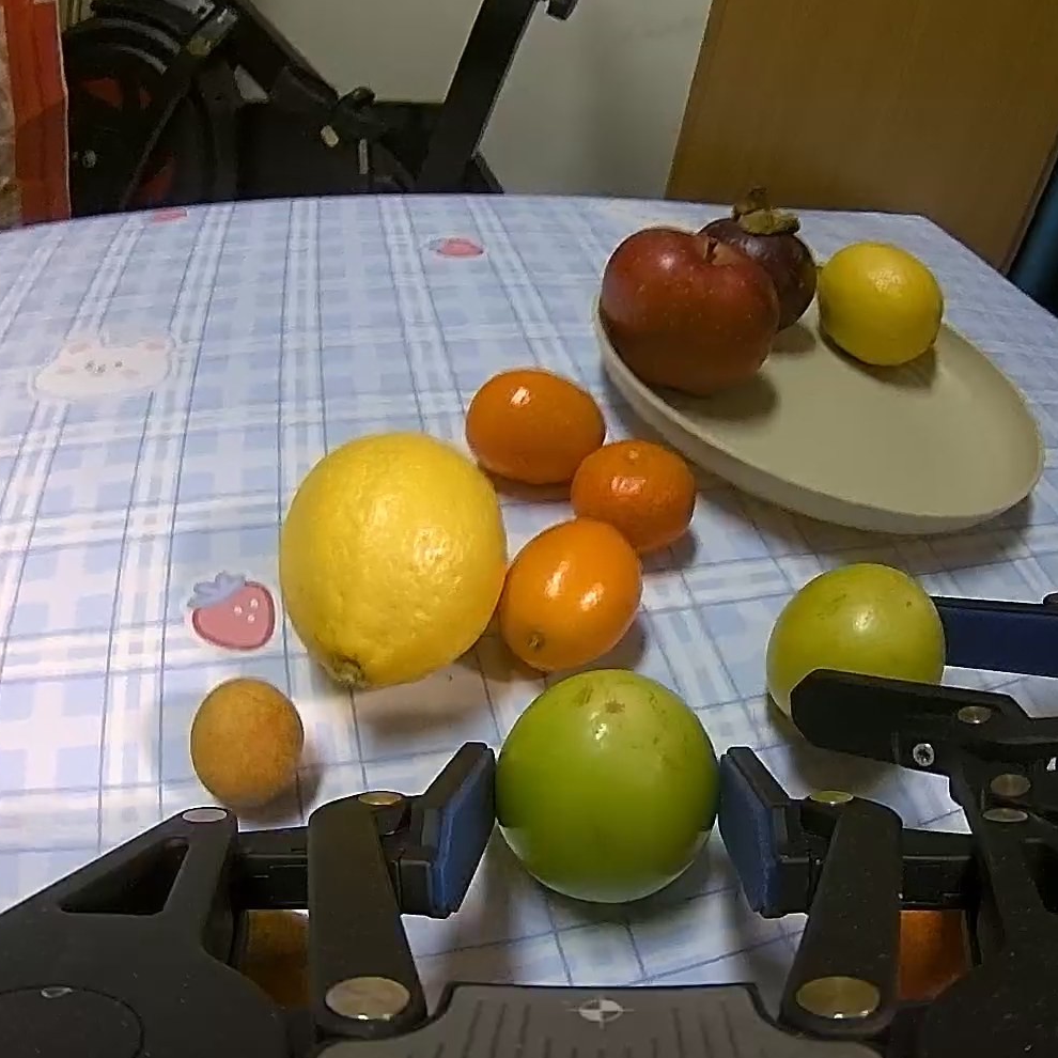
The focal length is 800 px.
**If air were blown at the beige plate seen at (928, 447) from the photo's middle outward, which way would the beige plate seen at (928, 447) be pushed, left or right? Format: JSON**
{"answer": "right"}

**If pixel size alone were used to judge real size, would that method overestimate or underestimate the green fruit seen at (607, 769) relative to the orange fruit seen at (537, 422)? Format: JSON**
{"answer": "overestimate"}

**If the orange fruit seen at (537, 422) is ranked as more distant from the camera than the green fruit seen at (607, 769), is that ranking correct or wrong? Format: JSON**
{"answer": "correct"}

